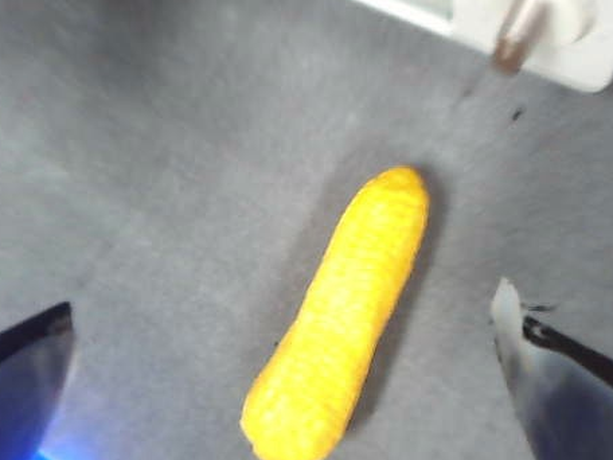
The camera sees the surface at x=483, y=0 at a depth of 0.204 m.
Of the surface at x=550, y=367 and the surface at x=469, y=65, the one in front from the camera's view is the surface at x=550, y=367.
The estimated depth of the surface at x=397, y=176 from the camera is 0.267 m.
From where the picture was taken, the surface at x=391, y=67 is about 0.291 m away.
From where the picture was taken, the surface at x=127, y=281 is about 0.307 m away.
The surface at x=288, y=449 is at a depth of 0.242 m.
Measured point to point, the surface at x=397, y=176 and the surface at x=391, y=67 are 0.060 m apart.
